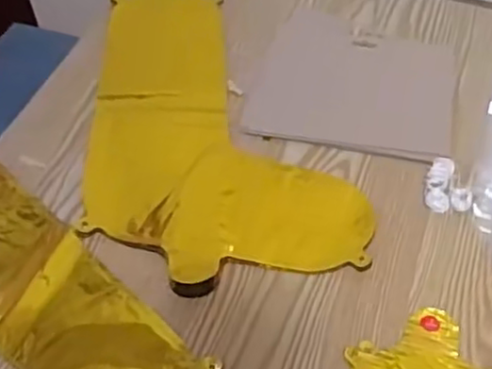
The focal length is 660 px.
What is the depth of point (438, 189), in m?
0.582
